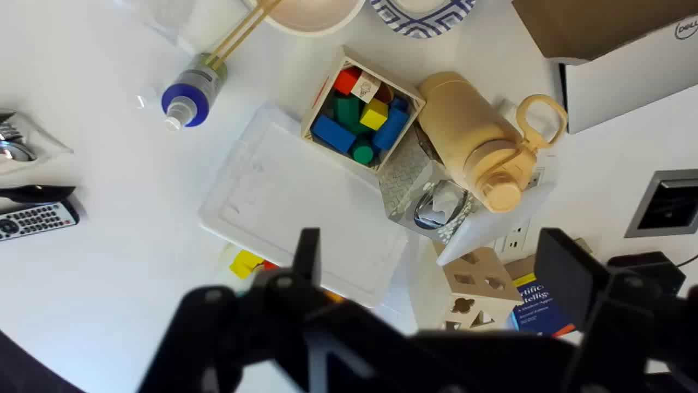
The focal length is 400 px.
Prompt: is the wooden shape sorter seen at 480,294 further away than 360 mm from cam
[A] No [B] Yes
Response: B

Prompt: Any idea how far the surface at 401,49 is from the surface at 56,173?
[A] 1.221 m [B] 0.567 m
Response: B

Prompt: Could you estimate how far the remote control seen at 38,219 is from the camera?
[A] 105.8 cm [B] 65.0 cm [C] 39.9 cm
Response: B

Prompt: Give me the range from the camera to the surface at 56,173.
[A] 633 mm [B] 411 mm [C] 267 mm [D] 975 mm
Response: A

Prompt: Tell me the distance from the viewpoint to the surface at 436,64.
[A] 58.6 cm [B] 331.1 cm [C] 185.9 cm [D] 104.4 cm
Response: A

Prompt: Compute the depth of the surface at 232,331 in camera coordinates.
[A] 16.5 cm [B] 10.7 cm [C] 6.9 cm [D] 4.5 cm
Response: B

